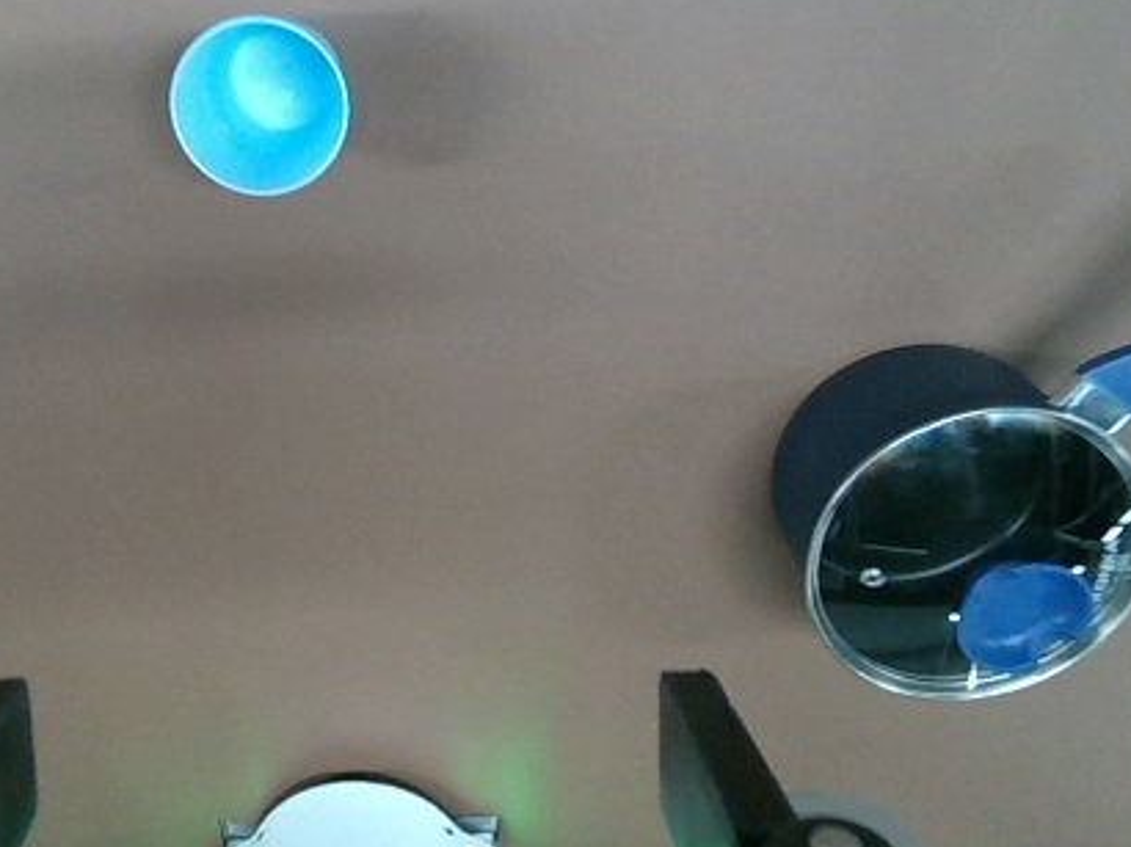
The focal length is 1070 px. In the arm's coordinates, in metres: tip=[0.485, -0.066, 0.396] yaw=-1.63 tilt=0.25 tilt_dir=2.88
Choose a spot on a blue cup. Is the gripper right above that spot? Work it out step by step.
Blue cup: pixel (257, 106)
Where the gripper would land: (429, 132)
Error right in the picture: about -0.083 m
Error up in the picture: about 0.017 m
Picture right, in the arm's axes = (cos(yaw), sin(yaw)) = (cos(-1.63), sin(-1.63)) = (-0.059, -0.998)
Picture up, in the arm's axes = (-sin(yaw), cos(yaw)) = (0.998, -0.059)
Move = error right * picture right + error up * picture up = -0.083 * (-0.059, -0.998) + 0.017 * (0.998, -0.059) = (0.022, 0.082) m
New position = tip + move = (0.485, -0.066) + (0.022, 0.082) = (0.507, 0.016) m
Length of the move = sqrt(0.022^2 + 0.082^2) = 0.085 m
Lined up (within 0.02 m)? 0.085 >= 0.02, so no
